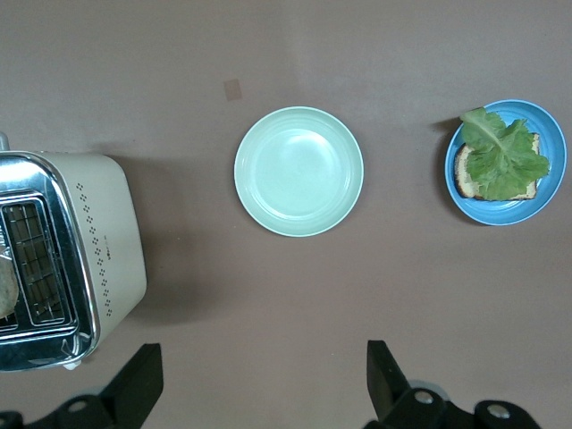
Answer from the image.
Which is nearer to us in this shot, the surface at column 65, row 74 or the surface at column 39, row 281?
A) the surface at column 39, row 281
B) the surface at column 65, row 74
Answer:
A
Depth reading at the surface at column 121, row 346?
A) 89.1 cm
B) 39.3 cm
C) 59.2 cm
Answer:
C
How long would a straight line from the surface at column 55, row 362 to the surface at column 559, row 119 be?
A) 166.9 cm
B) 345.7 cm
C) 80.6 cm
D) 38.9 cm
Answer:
C
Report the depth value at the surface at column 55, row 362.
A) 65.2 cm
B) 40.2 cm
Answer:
B
